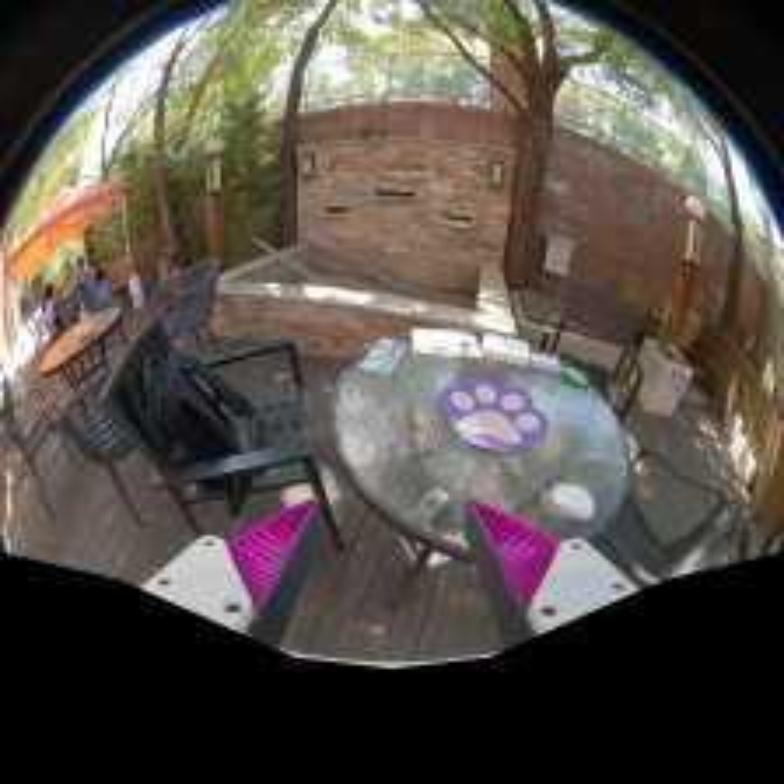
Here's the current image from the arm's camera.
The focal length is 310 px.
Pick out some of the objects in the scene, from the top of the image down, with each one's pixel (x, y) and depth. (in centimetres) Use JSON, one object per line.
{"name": "wooden lamp post", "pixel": [215, 218], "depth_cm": 262.2}
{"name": "white box", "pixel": [558, 250], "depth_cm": 286.6}
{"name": "black chair", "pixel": [187, 299], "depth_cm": 147.8}
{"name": "black chair", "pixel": [593, 309], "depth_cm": 148.0}
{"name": "white paper", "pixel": [425, 341], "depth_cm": 96.1}
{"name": "white paper", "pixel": [383, 358], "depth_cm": 86.2}
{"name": "green marker", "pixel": [572, 376], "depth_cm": 83.8}
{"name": "black backpack", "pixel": [183, 407], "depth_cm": 63.2}
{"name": "purple paw print mat", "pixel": [488, 414], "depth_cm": 69.7}
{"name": "black chair", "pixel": [274, 449], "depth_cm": 68.7}
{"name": "white computer mouse", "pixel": [568, 498], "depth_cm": 47.8}

